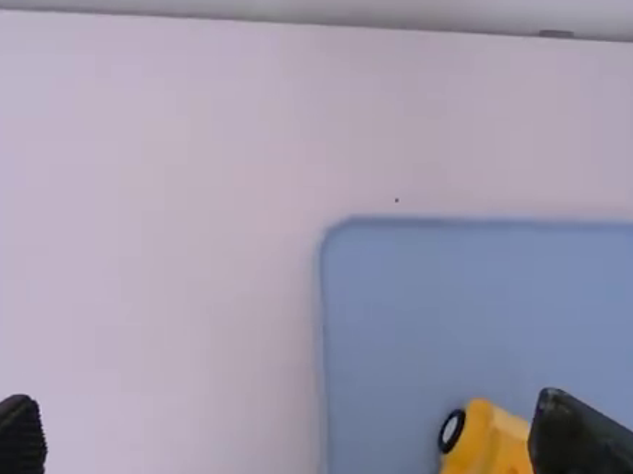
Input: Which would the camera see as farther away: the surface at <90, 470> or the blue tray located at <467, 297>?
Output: The blue tray located at <467, 297>
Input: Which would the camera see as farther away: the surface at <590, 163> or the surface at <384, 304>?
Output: The surface at <590, 163>
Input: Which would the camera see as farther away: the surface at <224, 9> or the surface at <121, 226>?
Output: The surface at <224, 9>
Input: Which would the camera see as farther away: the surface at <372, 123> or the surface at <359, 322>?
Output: The surface at <372, 123>
